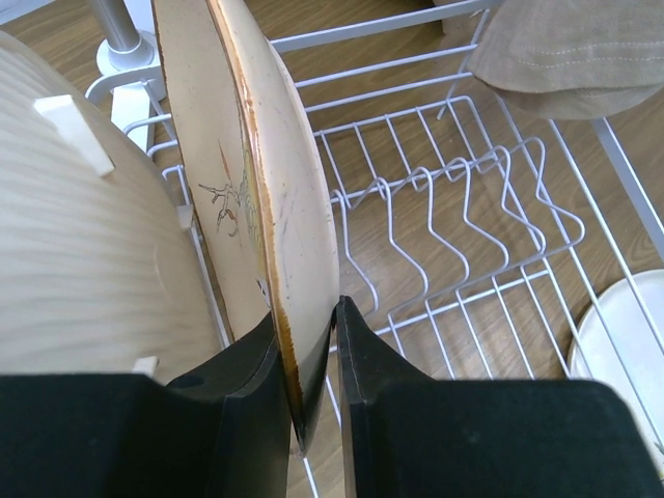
To move the beige cloth at (565,59) away from the middle of the image, do I slide it right or left?
Answer:
right
If this image were displayed normally, would the part of the beige cloth at (565,59) show up on the right or left half?
Answer:
right
